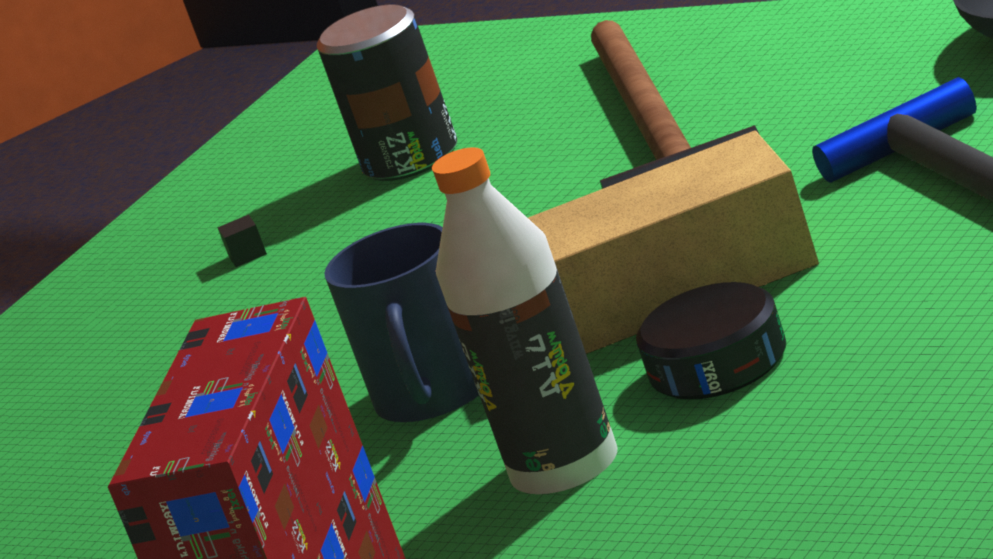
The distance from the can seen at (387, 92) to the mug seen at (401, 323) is 0.4m.
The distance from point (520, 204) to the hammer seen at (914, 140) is 0.3m.
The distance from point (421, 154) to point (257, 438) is 0.8m.
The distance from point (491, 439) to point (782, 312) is 0.2m.
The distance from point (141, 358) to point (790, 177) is 0.5m.
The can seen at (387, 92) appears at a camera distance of 2.3m.
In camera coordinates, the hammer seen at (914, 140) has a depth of 2.0m.
